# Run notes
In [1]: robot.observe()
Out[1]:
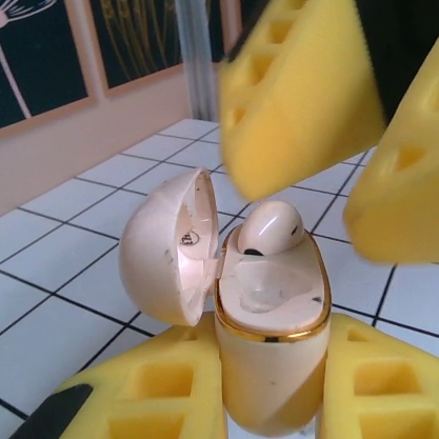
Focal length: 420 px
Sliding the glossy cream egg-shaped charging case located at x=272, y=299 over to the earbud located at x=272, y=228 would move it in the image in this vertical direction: up.
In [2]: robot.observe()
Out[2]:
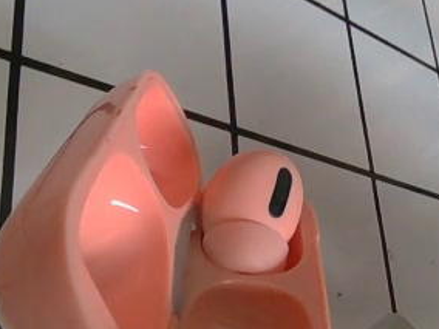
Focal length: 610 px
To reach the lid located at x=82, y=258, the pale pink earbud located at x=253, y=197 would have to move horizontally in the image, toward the left.
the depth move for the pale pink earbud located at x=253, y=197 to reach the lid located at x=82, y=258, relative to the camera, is closer
